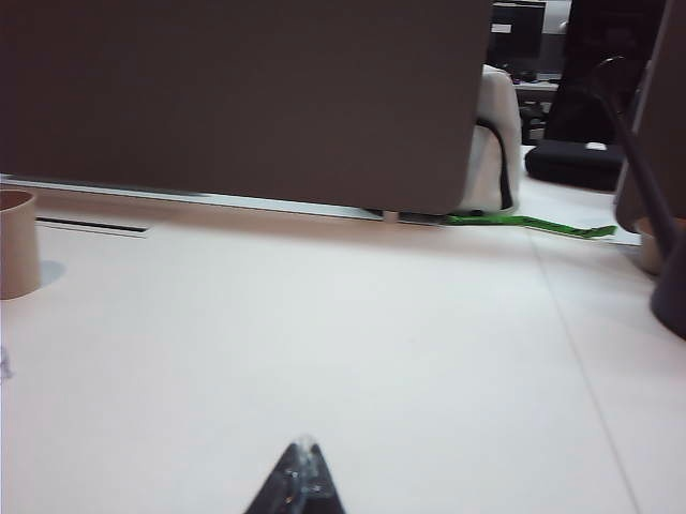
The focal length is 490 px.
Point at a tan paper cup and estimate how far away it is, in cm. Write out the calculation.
Position in the image: (19, 268)
Edge pixels: (20, 191), (20, 296)
Size in the image = 296 − 191 = 105 px
Real size ≈ 10.8 cm
Distance = focal length × real size ÷ size in the image = 490 × 10.8 ÷ 105 = 50.4 cm
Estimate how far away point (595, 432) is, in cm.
34.7
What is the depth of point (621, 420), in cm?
35.8
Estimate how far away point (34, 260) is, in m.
0.503
